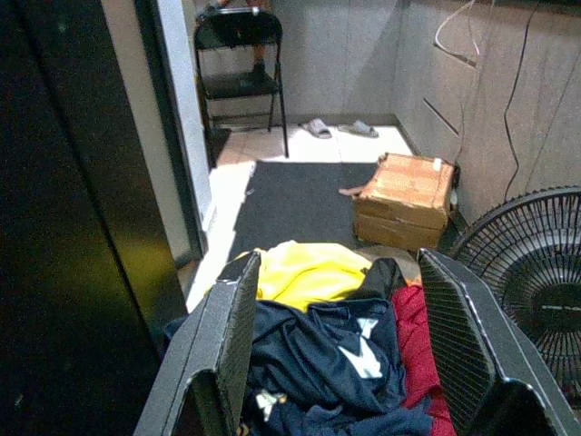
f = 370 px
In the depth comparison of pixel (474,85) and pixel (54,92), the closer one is pixel (54,92).
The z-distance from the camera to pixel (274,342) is 0.39 m.
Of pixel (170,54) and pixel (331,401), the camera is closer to pixel (331,401).
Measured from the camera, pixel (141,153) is 0.37 m away.
